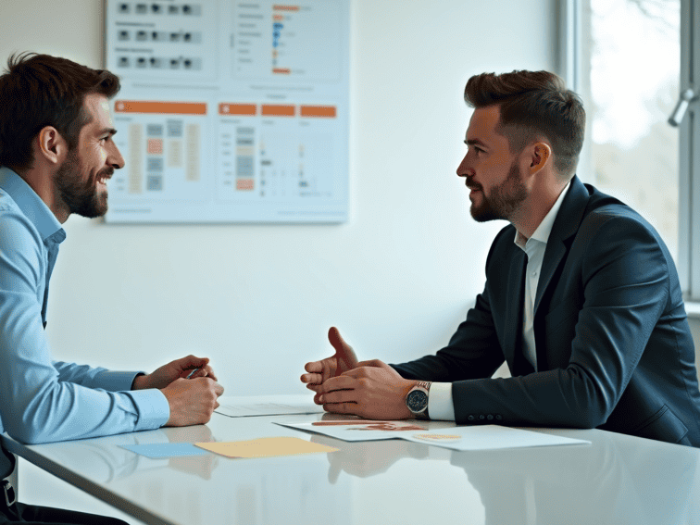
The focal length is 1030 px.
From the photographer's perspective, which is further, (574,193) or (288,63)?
(288,63)

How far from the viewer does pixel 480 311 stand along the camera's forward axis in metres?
2.63

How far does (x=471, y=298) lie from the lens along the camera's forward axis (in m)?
4.18

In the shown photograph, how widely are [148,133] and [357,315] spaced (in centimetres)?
107

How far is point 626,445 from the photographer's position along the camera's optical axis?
5.80ft

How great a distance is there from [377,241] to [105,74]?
80.0 inches

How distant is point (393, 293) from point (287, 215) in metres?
0.54

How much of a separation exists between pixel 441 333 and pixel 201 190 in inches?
44.3

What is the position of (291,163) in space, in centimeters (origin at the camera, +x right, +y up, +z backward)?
(-22, 38, -389)

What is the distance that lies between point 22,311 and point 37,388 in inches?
5.2

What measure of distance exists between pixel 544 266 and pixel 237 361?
1878 mm

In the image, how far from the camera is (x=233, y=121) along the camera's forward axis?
3.81 m

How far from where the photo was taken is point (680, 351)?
7.16 ft

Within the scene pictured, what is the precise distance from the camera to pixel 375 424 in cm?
195

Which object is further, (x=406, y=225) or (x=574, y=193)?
(x=406, y=225)

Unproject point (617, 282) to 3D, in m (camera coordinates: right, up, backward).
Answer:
(0.52, -0.04, -2.06)

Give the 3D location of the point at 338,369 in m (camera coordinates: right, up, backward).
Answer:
(-0.03, -0.25, -2.37)

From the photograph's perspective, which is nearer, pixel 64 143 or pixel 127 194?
pixel 64 143

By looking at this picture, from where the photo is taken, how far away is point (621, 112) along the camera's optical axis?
13.4 feet

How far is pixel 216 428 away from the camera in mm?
1887

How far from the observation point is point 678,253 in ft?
12.4
